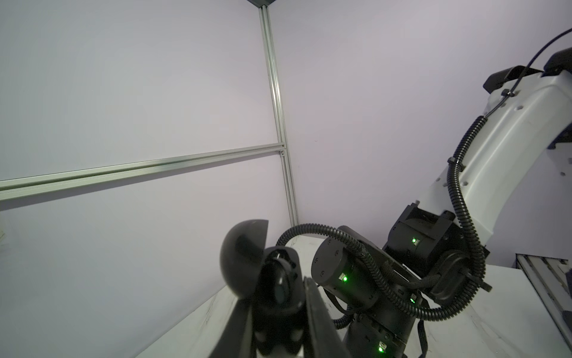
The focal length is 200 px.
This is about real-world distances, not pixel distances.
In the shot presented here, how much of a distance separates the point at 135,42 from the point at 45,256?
46.6 centimetres

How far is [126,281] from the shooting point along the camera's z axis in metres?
0.463

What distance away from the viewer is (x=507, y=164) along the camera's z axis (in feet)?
0.685

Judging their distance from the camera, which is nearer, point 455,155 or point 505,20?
point 455,155

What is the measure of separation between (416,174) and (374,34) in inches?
17.76

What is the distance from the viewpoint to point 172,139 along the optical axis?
549 mm

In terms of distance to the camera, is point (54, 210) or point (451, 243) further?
point (54, 210)

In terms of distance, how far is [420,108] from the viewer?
0.625 meters

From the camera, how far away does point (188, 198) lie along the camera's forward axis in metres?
0.583

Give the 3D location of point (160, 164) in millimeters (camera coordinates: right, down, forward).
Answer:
(-305, -28, 506)

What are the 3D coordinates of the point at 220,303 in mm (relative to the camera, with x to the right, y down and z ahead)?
(-173, 336, 569)

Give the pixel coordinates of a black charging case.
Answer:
(245, 250)

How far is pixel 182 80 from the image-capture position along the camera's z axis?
577mm

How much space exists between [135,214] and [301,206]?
2.164 feet

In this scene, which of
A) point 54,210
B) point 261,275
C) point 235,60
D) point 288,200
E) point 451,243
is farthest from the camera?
point 288,200

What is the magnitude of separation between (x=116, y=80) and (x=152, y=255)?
0.396 m

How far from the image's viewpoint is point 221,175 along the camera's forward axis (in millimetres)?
676

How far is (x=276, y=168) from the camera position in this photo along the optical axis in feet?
2.998
